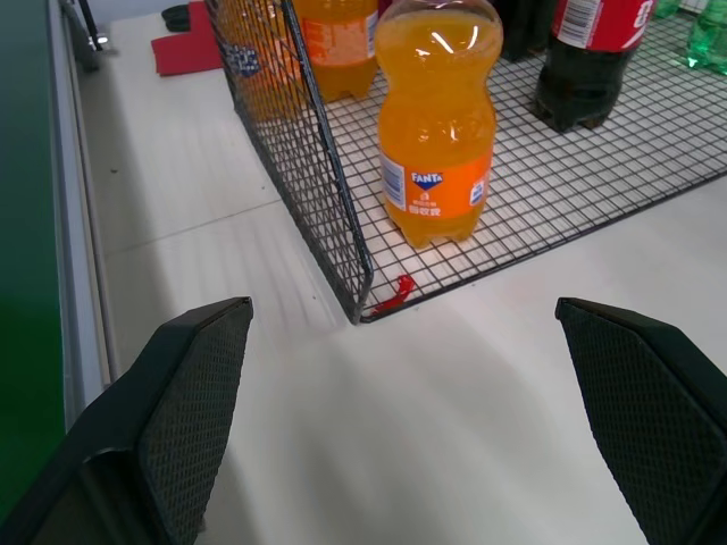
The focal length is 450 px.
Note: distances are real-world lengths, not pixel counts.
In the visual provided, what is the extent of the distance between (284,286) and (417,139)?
4.49 inches

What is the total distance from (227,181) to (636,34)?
296mm

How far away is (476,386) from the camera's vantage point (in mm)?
220

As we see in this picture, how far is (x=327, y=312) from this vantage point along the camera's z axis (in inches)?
9.94

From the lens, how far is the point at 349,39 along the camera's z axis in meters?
0.341

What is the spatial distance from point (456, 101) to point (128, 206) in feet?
0.791

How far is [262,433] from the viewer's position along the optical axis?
0.689 feet

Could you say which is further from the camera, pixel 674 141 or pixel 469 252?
pixel 674 141

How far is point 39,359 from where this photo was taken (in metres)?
0.157

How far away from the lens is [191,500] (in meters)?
0.068

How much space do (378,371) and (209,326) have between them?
0.157 m

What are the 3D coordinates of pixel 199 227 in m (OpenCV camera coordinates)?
(-0.111, -0.031, 0.303)

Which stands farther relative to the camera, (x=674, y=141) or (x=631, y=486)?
(x=674, y=141)

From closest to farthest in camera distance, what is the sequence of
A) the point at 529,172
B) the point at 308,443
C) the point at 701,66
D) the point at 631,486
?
the point at 631,486, the point at 308,443, the point at 529,172, the point at 701,66

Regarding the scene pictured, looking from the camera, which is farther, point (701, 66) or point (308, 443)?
point (701, 66)

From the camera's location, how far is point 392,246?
282 millimetres

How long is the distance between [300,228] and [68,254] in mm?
135

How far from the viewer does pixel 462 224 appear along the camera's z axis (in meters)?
0.259

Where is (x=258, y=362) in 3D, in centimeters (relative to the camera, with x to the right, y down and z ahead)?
(-5.5, 4.6, 23.4)

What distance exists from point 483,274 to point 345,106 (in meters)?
0.206

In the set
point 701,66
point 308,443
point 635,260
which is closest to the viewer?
point 308,443

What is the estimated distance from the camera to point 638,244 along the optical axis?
272mm

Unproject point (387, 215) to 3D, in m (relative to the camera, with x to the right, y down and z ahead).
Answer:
(0.016, -0.039, 0.301)
